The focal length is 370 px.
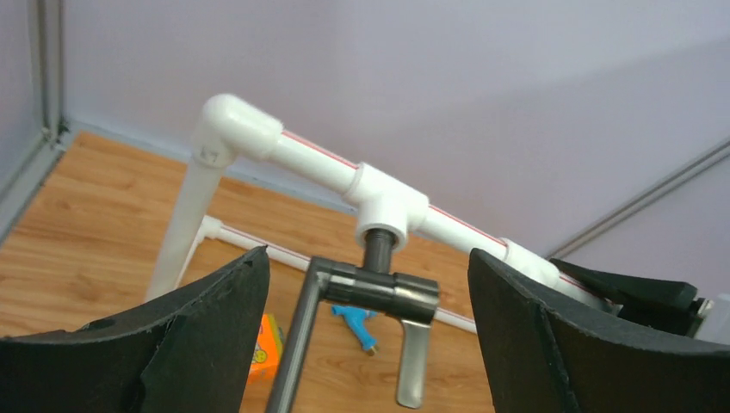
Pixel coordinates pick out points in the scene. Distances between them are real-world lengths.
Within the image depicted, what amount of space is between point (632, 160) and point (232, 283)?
968 mm

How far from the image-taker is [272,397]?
7.41 inches

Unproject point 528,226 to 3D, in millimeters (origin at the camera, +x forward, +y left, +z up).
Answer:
(991, -420, -44)

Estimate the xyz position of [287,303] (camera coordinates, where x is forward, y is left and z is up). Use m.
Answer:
(0.623, 0.140, -0.156)

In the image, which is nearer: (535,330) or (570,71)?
(535,330)

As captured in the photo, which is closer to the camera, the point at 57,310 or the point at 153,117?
the point at 57,310

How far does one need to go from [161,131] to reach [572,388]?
2.446 ft

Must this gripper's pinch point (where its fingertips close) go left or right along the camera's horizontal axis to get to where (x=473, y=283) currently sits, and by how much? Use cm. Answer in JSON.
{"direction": "right", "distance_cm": 4.0}

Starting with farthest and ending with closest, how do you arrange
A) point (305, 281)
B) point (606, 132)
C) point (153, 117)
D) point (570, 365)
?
1. point (606, 132)
2. point (153, 117)
3. point (305, 281)
4. point (570, 365)

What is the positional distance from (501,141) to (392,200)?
56.1cm

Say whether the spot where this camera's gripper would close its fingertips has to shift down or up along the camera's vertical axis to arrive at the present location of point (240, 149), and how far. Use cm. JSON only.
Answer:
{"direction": "up", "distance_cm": 5.7}

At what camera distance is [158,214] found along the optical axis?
595 millimetres

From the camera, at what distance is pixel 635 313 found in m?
0.332

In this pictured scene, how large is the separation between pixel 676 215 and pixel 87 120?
1.239 meters

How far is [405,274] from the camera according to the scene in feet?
0.755

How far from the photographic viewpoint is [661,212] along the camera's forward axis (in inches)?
35.15

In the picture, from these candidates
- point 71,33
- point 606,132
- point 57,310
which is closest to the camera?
point 57,310

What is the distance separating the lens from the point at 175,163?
0.668m

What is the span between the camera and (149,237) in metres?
0.564

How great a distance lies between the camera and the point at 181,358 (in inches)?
3.07

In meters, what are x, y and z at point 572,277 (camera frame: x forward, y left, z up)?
(0.355, -0.193, -0.065)

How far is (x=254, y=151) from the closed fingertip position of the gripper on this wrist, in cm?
13.0

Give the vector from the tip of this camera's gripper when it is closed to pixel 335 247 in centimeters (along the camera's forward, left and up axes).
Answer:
(60.4, 7.2, -5.7)

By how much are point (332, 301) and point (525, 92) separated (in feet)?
1.973

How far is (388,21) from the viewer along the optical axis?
555 millimetres

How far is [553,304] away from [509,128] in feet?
2.302

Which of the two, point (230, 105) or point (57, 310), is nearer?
point (230, 105)
